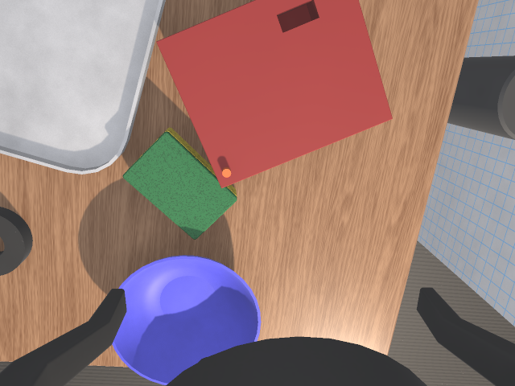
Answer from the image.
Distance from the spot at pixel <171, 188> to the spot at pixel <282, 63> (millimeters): 161
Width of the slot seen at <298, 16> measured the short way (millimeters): 15
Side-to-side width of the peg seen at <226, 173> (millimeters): 8
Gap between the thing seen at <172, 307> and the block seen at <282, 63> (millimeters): 82
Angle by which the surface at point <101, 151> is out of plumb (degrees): 90
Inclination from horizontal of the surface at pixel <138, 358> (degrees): 64
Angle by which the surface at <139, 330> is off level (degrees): 49
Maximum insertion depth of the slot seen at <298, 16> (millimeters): 29
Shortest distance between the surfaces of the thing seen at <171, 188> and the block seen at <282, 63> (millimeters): 5
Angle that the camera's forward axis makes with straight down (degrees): 18
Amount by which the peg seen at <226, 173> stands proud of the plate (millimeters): 6
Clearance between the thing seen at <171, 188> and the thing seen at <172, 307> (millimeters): 16
